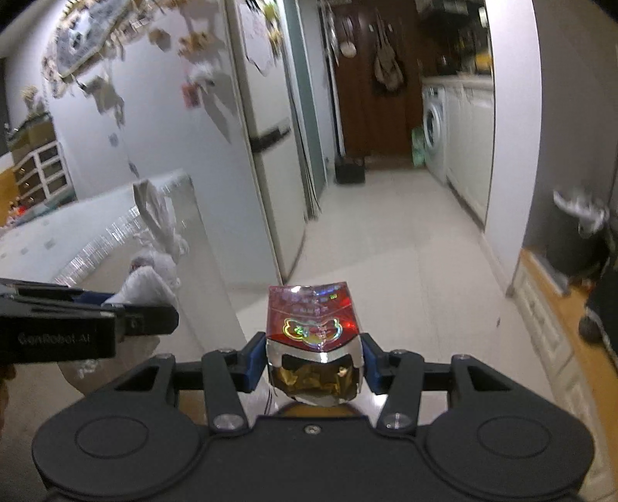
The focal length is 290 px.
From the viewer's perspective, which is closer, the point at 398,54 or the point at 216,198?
the point at 216,198

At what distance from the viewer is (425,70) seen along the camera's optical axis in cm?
226.2

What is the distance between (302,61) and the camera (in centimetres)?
162.3

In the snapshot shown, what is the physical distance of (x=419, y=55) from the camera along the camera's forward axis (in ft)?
7.14

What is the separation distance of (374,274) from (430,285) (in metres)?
0.27

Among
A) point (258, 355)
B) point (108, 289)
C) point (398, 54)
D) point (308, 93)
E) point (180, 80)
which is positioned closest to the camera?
point (258, 355)

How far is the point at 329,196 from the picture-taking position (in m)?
2.24

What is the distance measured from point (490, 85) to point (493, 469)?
1540 millimetres

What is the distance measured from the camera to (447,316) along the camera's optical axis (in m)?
1.08

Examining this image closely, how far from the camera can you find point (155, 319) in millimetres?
154

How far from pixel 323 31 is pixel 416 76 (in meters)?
1.04

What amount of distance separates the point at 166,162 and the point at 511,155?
1.46m

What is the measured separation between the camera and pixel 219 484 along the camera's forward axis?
0.04m

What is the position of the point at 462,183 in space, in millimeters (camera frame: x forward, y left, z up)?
(1720, -998, 580)

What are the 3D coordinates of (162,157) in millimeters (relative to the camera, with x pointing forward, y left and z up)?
(1025, 654, 469)

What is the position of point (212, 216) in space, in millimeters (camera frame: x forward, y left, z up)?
(1171, 448, 224)

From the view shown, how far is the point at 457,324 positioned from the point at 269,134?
1095mm

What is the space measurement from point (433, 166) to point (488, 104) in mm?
1281

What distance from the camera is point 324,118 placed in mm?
2476

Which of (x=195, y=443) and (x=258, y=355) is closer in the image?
(x=195, y=443)

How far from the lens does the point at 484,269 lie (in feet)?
4.18

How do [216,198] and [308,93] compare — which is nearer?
[216,198]

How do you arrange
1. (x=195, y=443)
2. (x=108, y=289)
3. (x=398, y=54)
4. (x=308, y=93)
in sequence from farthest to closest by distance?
(x=398, y=54)
(x=308, y=93)
(x=108, y=289)
(x=195, y=443)
